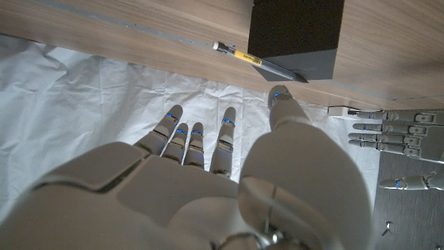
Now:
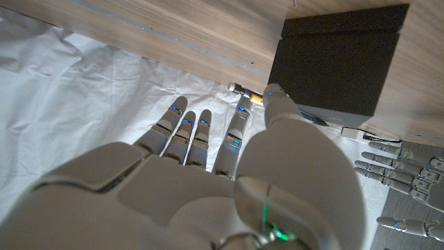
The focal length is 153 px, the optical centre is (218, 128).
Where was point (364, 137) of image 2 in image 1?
[349, 112]
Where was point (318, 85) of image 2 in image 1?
[290, 35]
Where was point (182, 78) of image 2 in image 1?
[169, 79]
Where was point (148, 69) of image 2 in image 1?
[135, 74]
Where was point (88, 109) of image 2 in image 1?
[78, 121]
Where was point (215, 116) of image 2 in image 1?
[206, 112]
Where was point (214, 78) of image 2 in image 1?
[201, 73]
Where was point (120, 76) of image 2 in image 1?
[108, 84]
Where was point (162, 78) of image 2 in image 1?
[150, 81]
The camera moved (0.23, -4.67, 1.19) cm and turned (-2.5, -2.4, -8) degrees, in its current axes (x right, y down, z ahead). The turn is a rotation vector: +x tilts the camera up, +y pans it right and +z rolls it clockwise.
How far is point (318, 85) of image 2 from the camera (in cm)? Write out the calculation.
Match in image 1: (290, 35)
Lens distortion: small, but non-square pixels can throw off triangulation
Estimated depth ≈ 13.6 cm
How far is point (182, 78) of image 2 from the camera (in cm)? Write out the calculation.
Match in image 1: (169, 79)
Lens distortion: small
With the camera's turn undone = (169, 79) rotated by (2.5, 2.4, 8) degrees = (183, 66)
Disparity in y = 66 - 78 = -12 px
Pixels from centre = 66 - 128 = -62 px
Depth = (focal length · move down - pixels from centre · move ahead) / disparity = (153 · (-4.67) - (-62) · 1.19) / (-12) = (-714.51 - (-73.78)) / (-12) = -640.73 / (-12) = 53.4 cm
